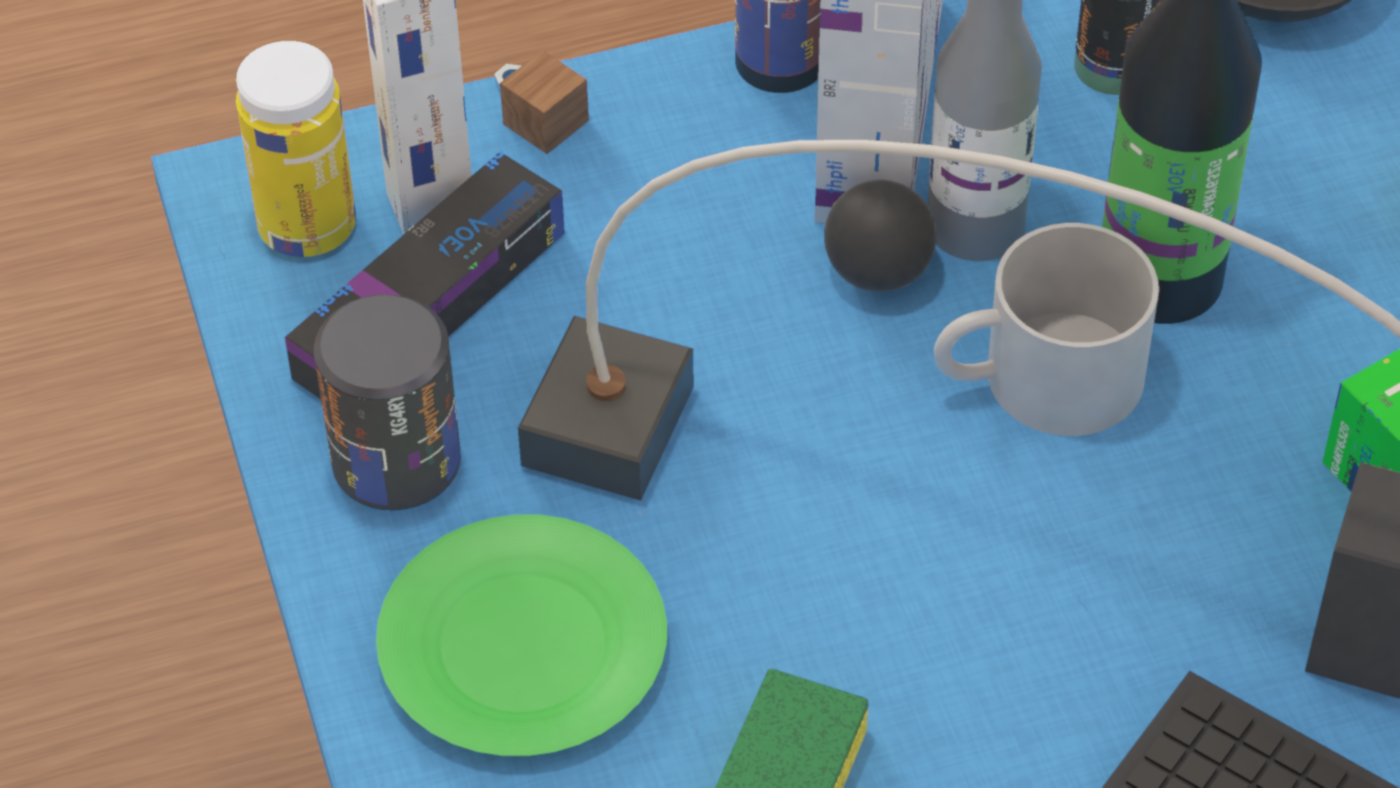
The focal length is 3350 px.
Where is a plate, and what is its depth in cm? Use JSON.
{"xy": [521, 635], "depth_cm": 184.0}
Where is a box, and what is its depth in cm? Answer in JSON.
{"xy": [451, 254], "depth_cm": 196.3}
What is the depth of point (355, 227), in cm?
203.1
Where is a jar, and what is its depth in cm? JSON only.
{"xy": [295, 149], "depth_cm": 193.4}
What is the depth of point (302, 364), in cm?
193.4
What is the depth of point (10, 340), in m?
3.000
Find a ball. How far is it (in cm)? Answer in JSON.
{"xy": [880, 236], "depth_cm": 194.5}
